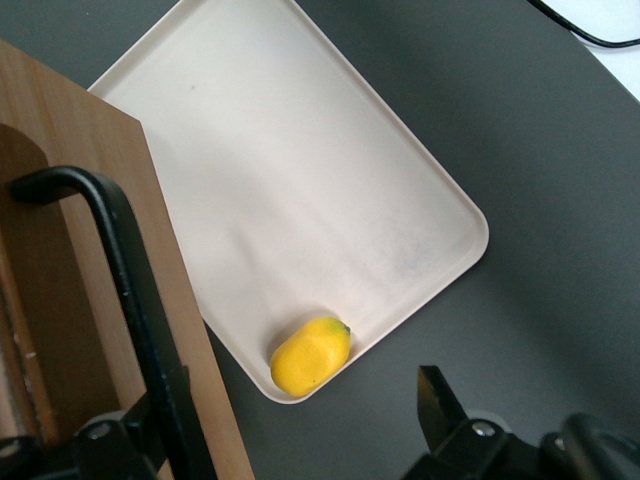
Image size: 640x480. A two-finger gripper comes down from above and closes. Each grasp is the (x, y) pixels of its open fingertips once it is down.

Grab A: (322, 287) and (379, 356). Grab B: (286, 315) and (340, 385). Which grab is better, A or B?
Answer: B

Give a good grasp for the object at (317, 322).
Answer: [[289, 321], [337, 379]]

